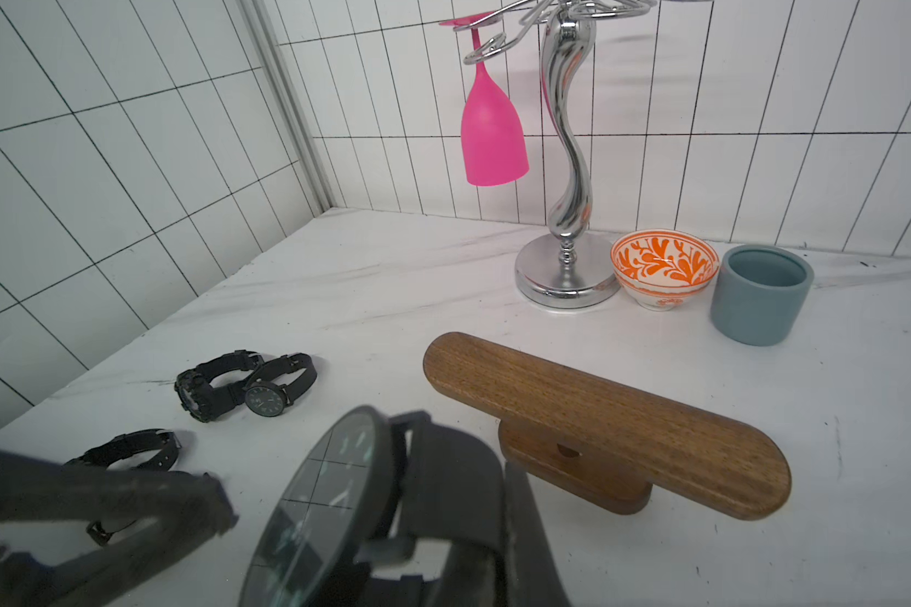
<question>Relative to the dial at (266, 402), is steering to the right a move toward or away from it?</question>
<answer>away from</answer>
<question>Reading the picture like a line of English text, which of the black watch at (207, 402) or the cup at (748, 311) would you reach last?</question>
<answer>the cup</answer>
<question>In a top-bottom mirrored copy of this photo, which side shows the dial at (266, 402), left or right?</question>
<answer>left</answer>
